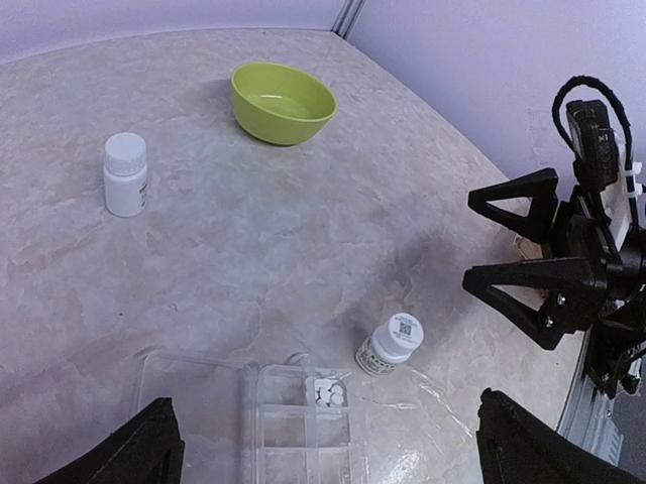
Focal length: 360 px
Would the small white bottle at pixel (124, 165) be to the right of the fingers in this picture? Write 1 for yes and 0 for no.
0

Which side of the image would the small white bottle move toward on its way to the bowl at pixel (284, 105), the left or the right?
right

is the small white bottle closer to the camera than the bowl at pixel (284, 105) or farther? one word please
closer

